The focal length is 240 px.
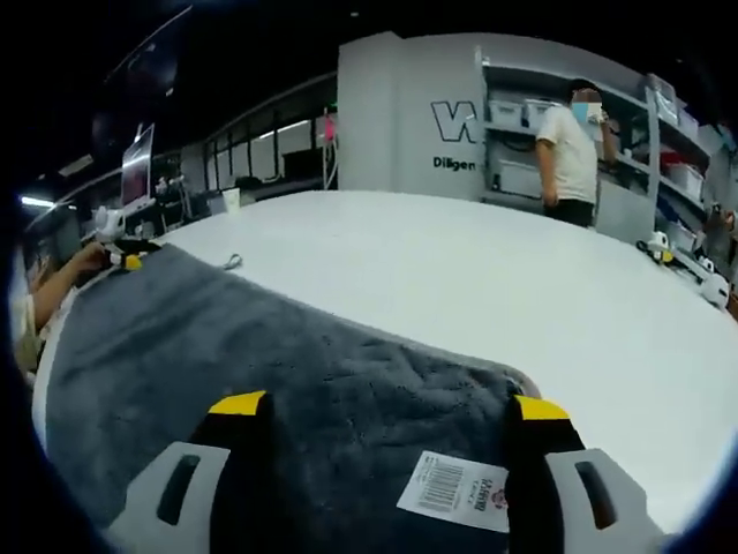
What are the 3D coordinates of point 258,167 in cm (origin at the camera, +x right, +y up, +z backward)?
(-246.9, 239.8, -399.8)

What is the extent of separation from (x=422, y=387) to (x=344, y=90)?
3092mm

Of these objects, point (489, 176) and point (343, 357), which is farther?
point (489, 176)

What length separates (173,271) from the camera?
0.27 metres

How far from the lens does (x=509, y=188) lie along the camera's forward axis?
1.73 metres

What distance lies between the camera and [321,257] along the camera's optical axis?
1.005 ft

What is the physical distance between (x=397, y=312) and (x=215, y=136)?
21.560 ft

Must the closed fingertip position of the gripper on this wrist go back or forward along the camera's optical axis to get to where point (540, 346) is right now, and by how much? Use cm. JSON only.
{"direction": "forward", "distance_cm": 2.5}

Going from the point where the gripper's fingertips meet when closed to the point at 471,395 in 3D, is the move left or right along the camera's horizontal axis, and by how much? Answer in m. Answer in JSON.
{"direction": "right", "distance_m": 0.037}

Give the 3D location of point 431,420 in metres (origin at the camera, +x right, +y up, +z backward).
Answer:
(0.024, -0.065, -0.105)

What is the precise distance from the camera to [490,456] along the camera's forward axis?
8.2cm

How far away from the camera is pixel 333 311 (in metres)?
0.20

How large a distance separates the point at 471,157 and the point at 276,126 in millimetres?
3493

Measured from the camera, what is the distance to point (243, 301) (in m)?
0.20

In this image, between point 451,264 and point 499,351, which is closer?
point 499,351

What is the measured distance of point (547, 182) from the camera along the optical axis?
98.3 centimetres

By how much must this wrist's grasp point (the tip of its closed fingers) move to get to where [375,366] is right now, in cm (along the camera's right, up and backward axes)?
(-1.5, 0.9, -1.1)

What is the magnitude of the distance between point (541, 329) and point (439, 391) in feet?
0.38

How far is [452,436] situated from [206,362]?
15.9 centimetres

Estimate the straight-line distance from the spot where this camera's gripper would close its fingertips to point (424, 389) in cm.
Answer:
1.3

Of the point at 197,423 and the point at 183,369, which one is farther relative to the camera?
the point at 183,369

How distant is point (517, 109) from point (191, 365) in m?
2.23

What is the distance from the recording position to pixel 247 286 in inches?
9.00

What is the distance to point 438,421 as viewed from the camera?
10.4 centimetres

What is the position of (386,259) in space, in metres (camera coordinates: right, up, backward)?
(0.006, 0.035, -0.299)

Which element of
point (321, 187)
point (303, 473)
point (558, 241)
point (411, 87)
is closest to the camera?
point (303, 473)

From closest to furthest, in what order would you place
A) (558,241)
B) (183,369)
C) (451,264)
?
1. (183,369)
2. (451,264)
3. (558,241)
